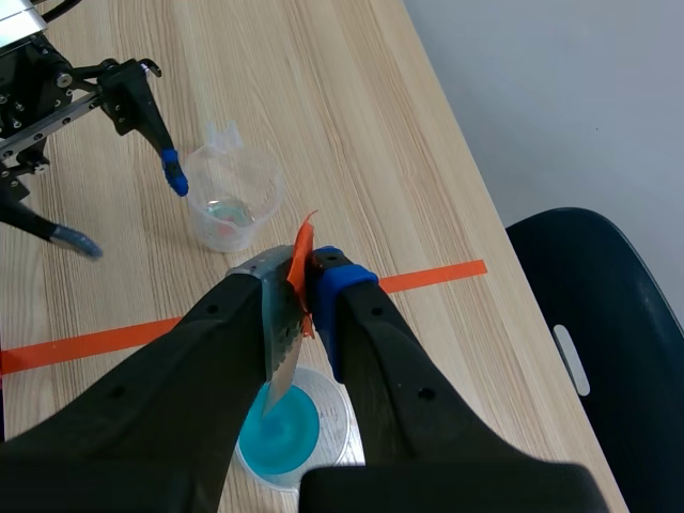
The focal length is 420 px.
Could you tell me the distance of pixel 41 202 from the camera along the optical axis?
0.411m

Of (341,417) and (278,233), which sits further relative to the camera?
(278,233)

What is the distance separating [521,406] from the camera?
508mm

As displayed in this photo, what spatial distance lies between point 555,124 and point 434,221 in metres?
0.585

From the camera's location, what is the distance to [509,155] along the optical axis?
1074 millimetres

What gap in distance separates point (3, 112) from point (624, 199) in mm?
1196

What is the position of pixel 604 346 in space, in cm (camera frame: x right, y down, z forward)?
(36.5, 13.2, 59.1)

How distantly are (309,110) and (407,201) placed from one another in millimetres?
184

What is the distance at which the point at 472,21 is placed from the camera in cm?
84.4

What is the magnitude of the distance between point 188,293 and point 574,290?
53.3 centimetres

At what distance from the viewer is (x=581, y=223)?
1.983 feet

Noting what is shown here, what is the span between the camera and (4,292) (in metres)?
0.371

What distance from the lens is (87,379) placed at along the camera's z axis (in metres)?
0.366

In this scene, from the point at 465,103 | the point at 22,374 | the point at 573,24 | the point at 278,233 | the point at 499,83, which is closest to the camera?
the point at 22,374

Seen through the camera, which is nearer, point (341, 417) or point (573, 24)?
point (341, 417)

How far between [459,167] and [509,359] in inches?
11.26

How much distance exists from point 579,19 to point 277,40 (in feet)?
1.904

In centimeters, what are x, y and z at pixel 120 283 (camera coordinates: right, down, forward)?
(-22.3, 2.9, 40.6)

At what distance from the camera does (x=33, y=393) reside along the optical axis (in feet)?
1.145

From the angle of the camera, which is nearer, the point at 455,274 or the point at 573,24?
the point at 455,274

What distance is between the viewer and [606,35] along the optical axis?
2.548 feet

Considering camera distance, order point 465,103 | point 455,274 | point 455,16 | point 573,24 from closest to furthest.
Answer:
point 455,274 → point 573,24 → point 455,16 → point 465,103

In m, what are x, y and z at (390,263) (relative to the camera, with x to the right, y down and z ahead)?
(0.052, 0.011, 0.524)
